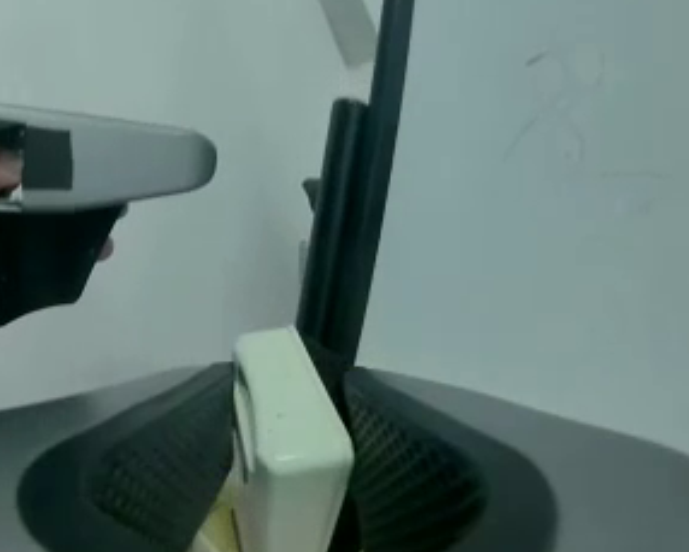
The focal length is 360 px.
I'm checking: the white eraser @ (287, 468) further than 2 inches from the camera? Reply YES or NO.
YES
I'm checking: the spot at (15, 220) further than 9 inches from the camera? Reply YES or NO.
NO
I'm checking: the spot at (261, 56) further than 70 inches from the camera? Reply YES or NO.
NO
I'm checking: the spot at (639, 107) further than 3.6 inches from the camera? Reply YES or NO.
YES
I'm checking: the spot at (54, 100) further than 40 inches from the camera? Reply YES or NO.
NO
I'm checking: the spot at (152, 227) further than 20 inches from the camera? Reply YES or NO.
YES
